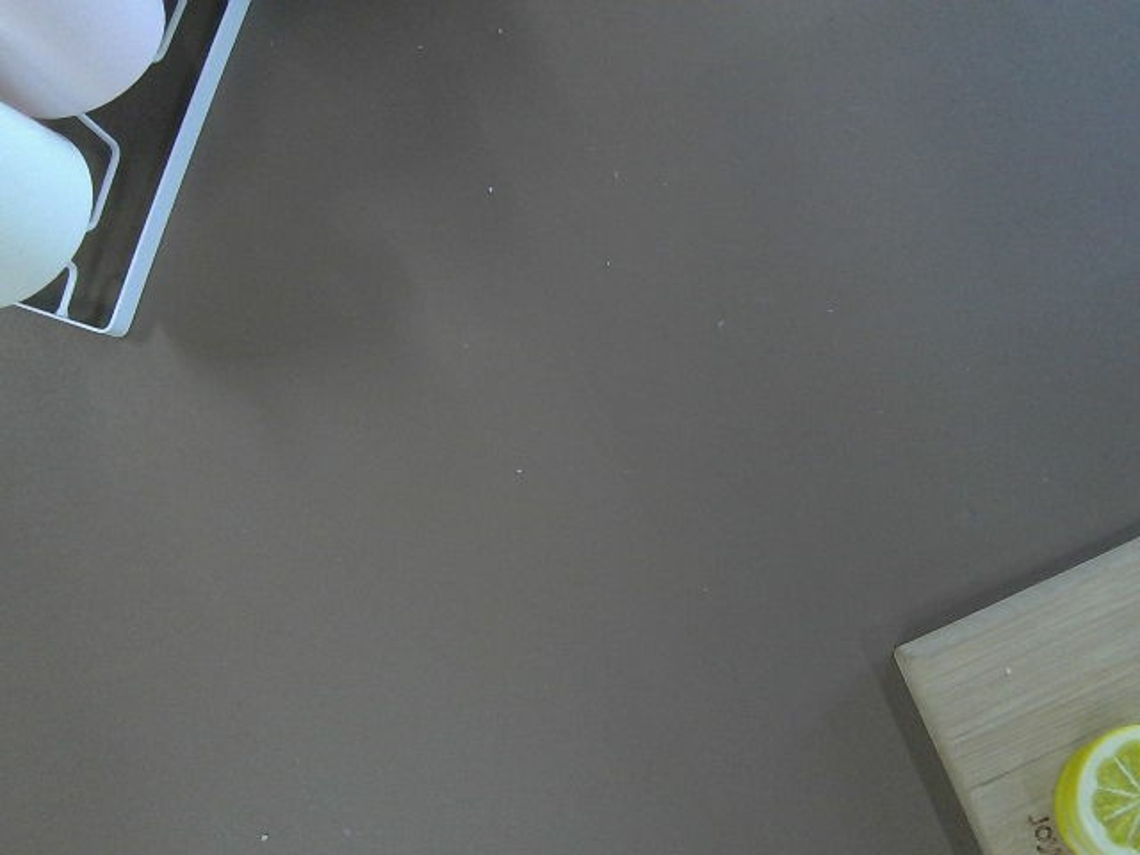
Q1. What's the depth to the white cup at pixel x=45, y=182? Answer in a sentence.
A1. The z-distance from the camera to the white cup at pixel x=45, y=182 is 29.8 centimeters.

